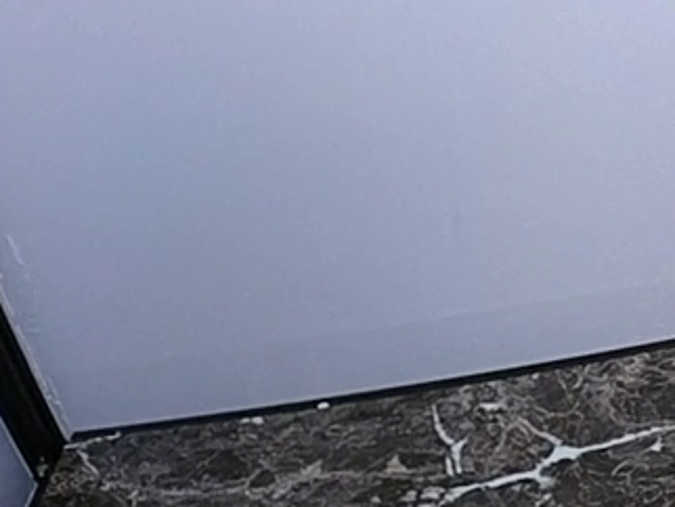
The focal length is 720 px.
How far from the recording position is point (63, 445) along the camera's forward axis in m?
0.550

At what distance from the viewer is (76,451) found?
1.657 feet

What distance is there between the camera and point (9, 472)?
19.86 inches

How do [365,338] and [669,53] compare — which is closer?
[669,53]

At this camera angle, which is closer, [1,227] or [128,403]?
[1,227]

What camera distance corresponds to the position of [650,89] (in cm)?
43.5

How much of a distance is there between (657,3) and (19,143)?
0.431 meters

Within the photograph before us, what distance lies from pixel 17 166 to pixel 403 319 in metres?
0.292

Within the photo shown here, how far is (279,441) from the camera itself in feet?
1.564

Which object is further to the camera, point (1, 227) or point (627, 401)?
point (1, 227)

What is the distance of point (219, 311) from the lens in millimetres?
507

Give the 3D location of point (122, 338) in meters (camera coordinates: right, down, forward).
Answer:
(-0.160, 0.062, 0.518)

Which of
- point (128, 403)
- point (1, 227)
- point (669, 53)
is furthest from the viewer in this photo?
point (128, 403)

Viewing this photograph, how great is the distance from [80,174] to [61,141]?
0.087 ft

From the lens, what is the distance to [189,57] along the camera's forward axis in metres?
0.435

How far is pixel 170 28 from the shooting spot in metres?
0.427

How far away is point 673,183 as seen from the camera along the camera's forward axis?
0.461 metres

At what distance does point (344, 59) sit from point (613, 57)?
0.563ft

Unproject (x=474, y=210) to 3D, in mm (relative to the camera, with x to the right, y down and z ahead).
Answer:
(91, -29, 472)

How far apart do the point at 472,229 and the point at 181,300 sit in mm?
209

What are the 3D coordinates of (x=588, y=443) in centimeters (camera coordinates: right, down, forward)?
(15.5, 11.4, 41.5)

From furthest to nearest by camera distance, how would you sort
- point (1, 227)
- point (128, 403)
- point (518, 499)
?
1. point (128, 403)
2. point (1, 227)
3. point (518, 499)

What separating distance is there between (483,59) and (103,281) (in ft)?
0.989
